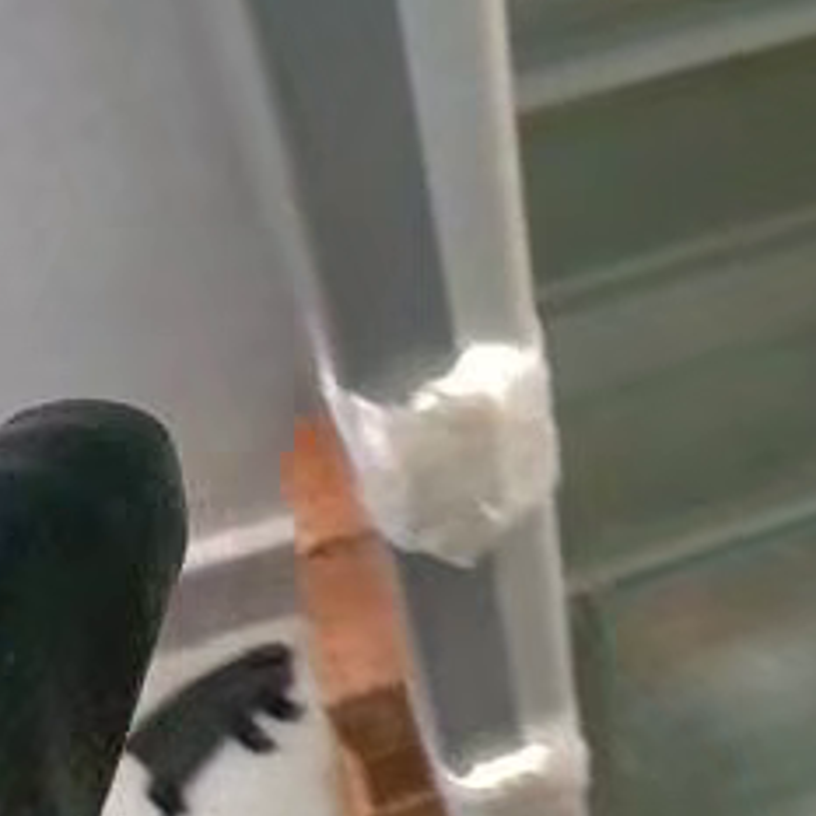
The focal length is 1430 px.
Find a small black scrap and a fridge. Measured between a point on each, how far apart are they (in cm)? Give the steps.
Small black scrap: pixel (250, 691), depth ≈ 93.0 cm
Fridge: pixel (786, 719), depth ≈ 57.5 cm
Gap across the image ≈ 29.0 cm
Depth gap = 93.0 − 57.5 = 35.5 cm
Total distance = √(gap across the image² + depth gap²) = √(29.0² + 35.5²) = 45.8 cm
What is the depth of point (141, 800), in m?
0.886
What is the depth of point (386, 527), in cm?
24.4
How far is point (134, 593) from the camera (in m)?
0.092
